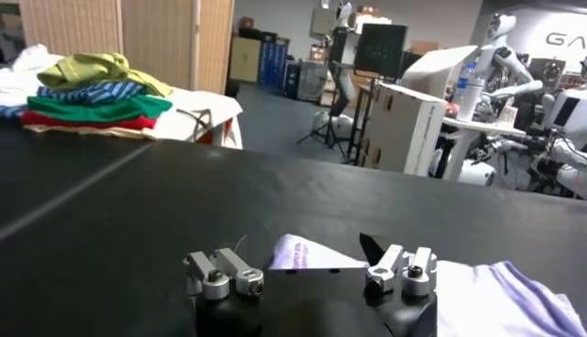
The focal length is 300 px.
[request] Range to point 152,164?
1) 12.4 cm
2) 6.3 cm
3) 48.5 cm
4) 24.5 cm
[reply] 3)
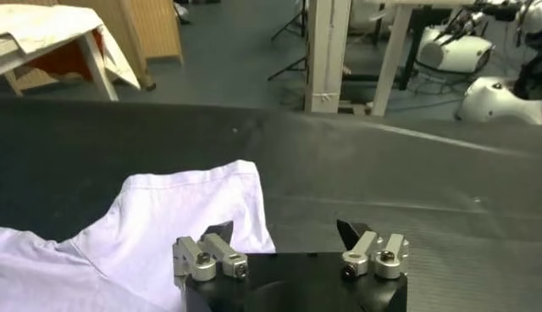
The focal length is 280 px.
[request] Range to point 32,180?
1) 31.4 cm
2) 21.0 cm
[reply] 1)
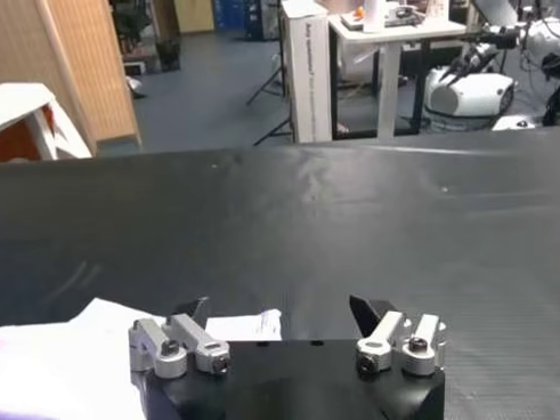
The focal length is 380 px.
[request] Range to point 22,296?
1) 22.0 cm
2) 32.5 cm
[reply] 2)
